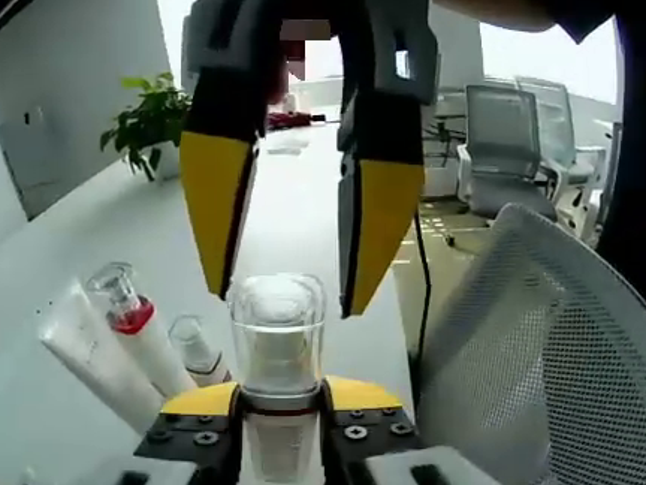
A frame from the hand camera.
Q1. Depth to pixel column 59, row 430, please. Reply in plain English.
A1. I'd say 0.22 metres.

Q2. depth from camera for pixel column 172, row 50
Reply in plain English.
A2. It's roughly 1.91 metres from the lens.

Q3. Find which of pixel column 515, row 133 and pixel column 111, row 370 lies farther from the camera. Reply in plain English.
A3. It's pixel column 515, row 133.

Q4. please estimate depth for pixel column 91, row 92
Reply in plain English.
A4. Roughly 1.97 metres from the viewpoint.

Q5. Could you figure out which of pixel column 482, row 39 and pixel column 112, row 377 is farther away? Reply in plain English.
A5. Probably pixel column 482, row 39.

